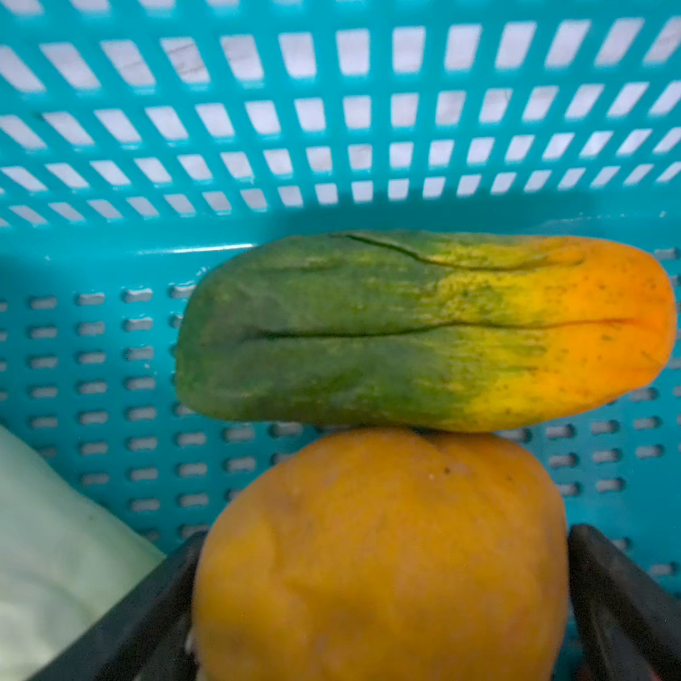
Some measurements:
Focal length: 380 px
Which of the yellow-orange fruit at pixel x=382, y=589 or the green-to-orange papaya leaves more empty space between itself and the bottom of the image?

The green-to-orange papaya

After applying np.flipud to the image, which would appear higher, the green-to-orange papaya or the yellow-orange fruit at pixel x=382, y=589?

The yellow-orange fruit

